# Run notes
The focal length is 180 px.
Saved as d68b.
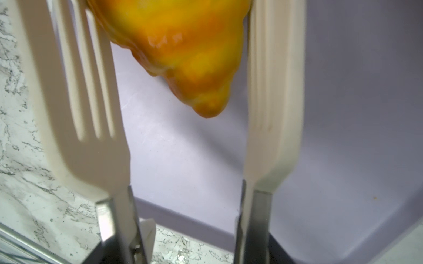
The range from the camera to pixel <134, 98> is 12.3 cm.
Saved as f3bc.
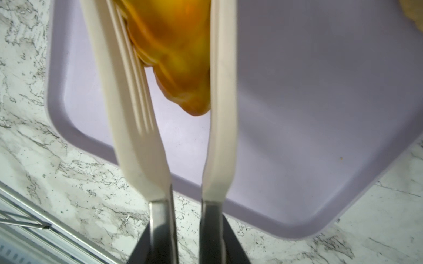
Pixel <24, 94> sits 14.7 cm from the camera.
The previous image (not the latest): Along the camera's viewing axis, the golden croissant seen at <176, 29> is 6.8 cm out.
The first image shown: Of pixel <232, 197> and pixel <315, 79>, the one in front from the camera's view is pixel <315, 79>.
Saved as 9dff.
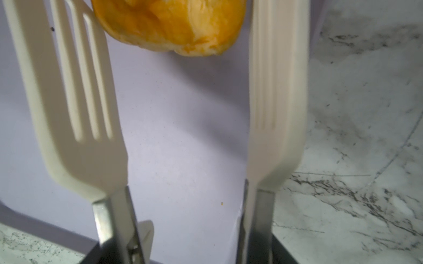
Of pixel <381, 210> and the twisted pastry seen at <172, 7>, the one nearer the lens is the twisted pastry seen at <172, 7>.
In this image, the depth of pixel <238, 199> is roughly 15.3 cm.
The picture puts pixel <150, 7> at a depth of 7.0 cm.
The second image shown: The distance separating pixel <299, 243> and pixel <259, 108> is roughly 15.4 cm.
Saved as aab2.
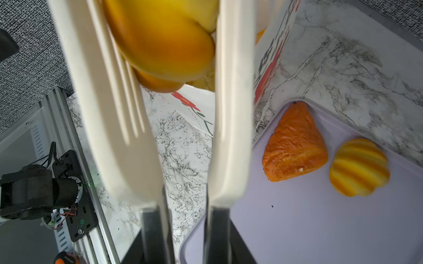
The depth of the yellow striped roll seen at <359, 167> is 30.8 cm.
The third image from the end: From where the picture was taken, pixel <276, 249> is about 21.8 cm away.
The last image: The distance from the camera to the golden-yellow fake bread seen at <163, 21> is 6.5 cm.
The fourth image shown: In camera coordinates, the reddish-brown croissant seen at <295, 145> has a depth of 32.7 cm.
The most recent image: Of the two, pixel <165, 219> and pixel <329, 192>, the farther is pixel <329, 192>.
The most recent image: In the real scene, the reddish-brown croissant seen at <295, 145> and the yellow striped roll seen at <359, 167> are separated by 8.9 cm, point to point.
